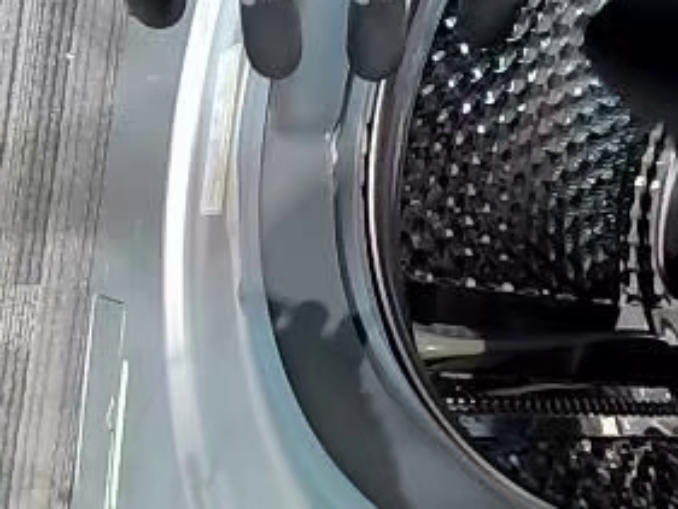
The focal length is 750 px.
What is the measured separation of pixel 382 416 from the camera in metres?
0.285

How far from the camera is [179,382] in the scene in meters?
0.371

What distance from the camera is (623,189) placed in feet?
2.054

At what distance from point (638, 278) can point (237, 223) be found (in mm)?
404

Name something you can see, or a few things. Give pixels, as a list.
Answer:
- open drum (536, 191)

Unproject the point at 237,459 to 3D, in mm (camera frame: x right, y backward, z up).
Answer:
(-43, -331, -87)

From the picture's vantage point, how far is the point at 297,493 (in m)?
0.295

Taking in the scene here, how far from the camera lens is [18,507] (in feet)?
1.875

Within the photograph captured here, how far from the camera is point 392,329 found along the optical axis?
32.6 cm

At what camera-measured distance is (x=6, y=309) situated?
1.818 feet

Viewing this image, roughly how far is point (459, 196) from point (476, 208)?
1.9 cm

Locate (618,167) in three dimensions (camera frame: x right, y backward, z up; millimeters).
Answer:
(230, -619, 72)

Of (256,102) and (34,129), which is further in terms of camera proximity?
(34,129)

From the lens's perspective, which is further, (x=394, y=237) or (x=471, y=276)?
(x=471, y=276)

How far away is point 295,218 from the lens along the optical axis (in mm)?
351

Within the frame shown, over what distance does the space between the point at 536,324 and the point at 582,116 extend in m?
0.167

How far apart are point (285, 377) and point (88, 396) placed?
0.258 m

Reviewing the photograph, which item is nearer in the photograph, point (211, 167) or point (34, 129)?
point (211, 167)
